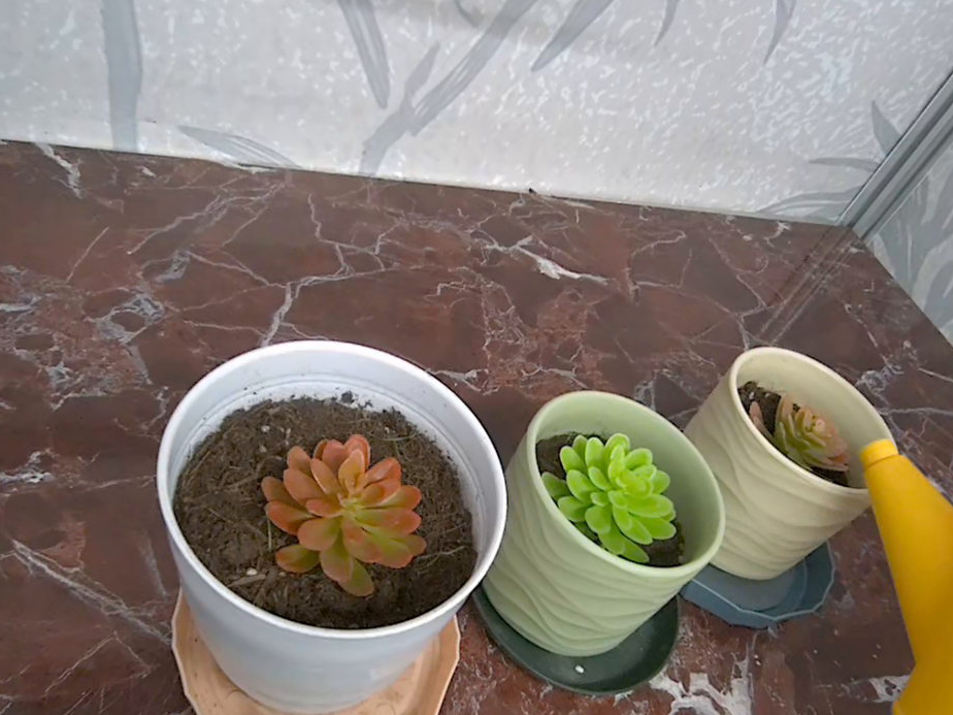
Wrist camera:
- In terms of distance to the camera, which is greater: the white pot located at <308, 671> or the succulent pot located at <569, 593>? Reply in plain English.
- The succulent pot is the farther one.
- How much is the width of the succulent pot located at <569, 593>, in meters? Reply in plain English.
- That'd be about 0.129 meters.
